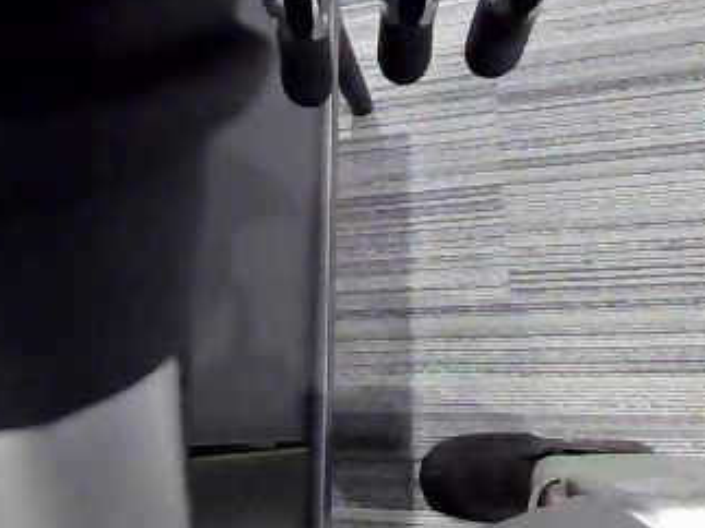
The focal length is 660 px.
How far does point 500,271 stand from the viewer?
61.0 centimetres

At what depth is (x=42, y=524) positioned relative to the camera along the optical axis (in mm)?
72

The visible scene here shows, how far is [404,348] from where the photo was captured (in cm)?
61.4

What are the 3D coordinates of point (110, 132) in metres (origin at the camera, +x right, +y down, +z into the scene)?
(-0.022, -0.012, 0.058)

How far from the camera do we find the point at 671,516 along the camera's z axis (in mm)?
272

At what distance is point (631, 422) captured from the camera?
0.565m

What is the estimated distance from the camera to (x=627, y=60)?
2.055 feet

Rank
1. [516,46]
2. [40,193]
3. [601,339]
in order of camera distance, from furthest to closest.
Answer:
1. [601,339]
2. [516,46]
3. [40,193]

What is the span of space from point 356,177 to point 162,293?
604mm

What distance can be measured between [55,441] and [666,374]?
582mm

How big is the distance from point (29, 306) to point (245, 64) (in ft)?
0.102

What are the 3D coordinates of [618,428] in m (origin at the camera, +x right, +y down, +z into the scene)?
(0.219, 0.134, 0.567)

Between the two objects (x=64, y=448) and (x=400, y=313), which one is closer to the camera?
(x=64, y=448)

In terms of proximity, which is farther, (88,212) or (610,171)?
(610,171)

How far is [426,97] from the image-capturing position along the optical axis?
2.193 ft

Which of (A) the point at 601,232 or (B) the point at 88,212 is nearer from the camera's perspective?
(B) the point at 88,212

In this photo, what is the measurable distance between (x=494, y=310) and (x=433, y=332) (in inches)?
2.28

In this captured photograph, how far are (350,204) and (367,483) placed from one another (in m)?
0.260

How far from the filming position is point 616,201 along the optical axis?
23.71 inches

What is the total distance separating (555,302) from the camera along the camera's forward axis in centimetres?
59.7

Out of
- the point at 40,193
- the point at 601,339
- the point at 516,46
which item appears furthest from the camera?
the point at 601,339

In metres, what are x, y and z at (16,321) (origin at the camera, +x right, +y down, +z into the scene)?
(-0.031, 0.005, 0.061)

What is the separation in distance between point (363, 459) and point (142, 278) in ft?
1.847
